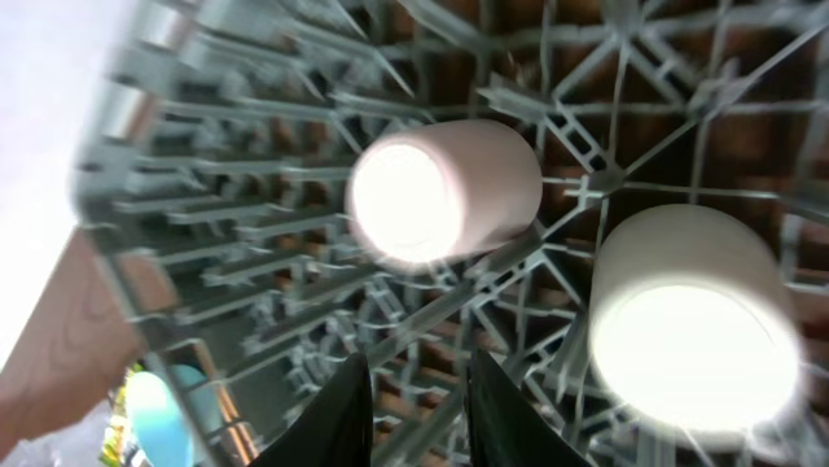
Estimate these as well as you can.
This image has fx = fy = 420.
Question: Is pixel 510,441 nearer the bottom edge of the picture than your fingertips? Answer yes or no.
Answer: Yes

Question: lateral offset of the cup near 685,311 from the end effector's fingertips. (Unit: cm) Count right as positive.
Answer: 8.6

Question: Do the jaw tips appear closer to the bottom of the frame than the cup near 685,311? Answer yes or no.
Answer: Yes

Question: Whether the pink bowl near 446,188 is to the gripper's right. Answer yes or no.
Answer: Yes

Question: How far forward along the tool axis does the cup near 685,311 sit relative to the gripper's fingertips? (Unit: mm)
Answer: 37

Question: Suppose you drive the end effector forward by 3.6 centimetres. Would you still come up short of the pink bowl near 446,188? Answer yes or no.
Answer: Yes

